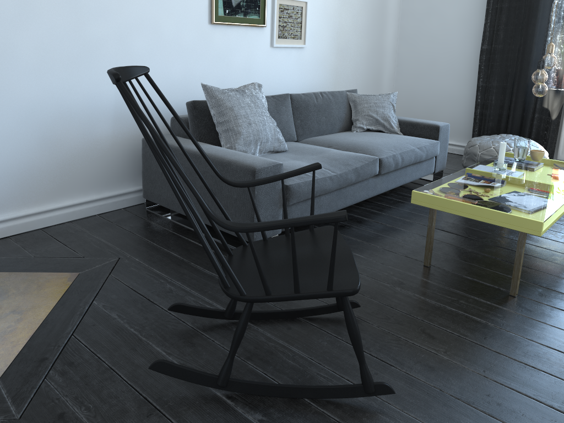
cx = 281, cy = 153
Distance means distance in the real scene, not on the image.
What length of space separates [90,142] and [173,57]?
810 mm

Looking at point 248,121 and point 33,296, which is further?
point 248,121

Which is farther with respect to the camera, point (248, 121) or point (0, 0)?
point (248, 121)

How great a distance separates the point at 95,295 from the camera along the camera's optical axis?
2.11 m

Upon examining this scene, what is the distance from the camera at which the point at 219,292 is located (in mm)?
2166

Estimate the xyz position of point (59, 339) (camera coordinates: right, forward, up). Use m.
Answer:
(-0.82, 1.79, -0.69)

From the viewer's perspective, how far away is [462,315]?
6.72 ft

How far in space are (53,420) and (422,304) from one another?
4.82 ft

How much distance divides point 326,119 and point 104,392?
2.83 metres

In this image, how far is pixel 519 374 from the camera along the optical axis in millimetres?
1687

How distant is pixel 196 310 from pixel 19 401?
2.11 ft

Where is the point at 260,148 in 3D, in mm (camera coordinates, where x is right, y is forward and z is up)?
(-134, 3073, 30)

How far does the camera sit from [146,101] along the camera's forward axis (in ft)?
10.5

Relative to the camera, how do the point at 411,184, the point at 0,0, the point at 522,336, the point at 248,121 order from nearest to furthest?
the point at 522,336, the point at 0,0, the point at 248,121, the point at 411,184

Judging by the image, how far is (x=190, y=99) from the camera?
348 cm

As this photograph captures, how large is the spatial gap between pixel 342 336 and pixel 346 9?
353cm

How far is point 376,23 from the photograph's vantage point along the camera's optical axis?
5.12 m

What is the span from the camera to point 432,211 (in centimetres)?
243

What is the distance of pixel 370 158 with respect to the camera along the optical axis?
3.24 m

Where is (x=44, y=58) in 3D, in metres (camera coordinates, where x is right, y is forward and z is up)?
(-1.31, 2.68, 0.53)

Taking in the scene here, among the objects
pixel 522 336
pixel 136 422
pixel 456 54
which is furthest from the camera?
pixel 456 54

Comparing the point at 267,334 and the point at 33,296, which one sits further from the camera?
the point at 33,296

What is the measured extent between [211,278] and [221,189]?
51 centimetres
